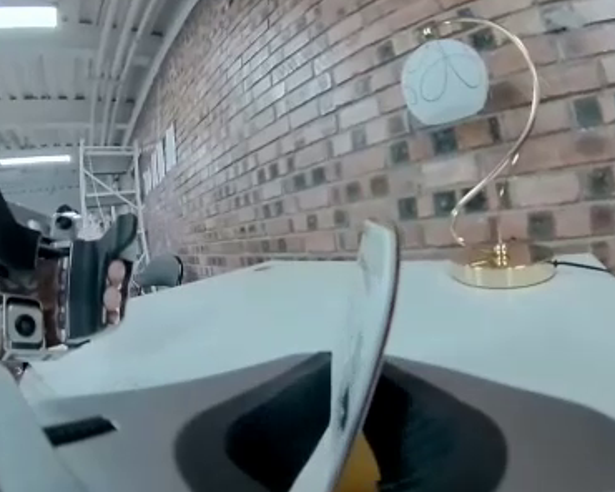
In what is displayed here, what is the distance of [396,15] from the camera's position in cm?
40.7

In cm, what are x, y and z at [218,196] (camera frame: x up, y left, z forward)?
(21.8, 40.8, 111.9)

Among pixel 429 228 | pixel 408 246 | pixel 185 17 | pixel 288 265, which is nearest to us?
pixel 429 228

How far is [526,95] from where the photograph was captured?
28.3 centimetres

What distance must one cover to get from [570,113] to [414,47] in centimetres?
33.5

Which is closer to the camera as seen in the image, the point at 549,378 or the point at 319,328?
the point at 549,378

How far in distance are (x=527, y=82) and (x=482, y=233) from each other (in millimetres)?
290

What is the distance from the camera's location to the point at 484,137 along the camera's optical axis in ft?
1.164

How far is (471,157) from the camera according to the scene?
0.380m

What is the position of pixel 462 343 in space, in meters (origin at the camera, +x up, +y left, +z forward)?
(-0.089, -0.133, 0.188)

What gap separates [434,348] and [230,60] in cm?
122.9

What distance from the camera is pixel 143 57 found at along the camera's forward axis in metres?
1.956

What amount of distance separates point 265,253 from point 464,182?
0.697 meters

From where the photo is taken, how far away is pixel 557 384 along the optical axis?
104 millimetres

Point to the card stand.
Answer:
[361, 349]

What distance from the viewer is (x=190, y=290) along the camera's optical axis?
57.1 cm

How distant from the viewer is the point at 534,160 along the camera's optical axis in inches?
11.88
